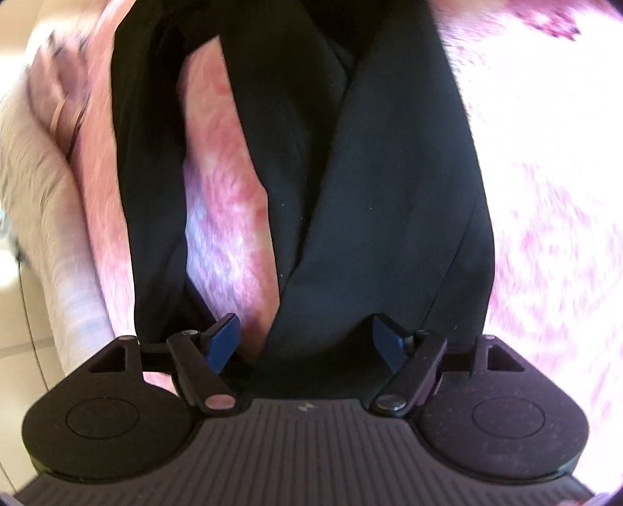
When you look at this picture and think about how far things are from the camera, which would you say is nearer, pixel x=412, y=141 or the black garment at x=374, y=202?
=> Pixel x=412, y=141
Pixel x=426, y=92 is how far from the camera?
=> 10.8 centimetres
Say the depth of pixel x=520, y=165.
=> 10.5 centimetres
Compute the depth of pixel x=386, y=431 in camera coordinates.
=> 5.1 centimetres
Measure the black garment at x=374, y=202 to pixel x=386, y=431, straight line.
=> 10.4 centimetres
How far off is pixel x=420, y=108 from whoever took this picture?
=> 10.8 centimetres
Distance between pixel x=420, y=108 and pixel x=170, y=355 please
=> 13.7 centimetres
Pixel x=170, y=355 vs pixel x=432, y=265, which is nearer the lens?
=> Pixel x=170, y=355
